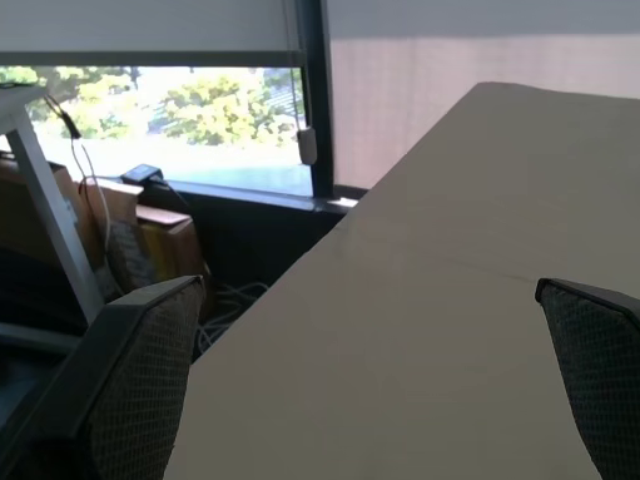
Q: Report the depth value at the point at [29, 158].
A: That's 90.6 cm.
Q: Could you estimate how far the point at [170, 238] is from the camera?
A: Roughly 94.7 cm from the viewpoint.
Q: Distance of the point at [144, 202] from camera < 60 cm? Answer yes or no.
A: no
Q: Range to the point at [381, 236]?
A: It's 37.3 cm away.
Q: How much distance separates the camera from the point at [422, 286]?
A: Maybe 32.0 cm.
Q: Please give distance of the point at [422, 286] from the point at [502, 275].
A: They're about 5.4 cm apart.
